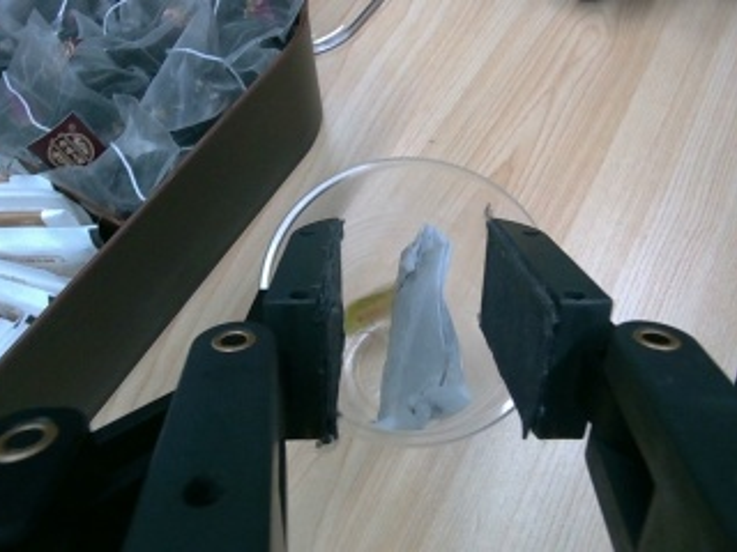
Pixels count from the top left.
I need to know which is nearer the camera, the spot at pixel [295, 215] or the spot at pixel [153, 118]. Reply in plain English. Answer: The spot at pixel [153, 118] is in front.
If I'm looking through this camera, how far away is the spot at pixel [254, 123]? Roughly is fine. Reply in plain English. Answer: 7 inches.
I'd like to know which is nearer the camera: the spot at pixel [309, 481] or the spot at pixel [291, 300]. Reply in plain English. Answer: The spot at pixel [291, 300] is in front.
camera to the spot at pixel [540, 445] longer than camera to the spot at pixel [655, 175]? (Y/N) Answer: N.
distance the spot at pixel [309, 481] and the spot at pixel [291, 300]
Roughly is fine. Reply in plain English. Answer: roughly 5 inches
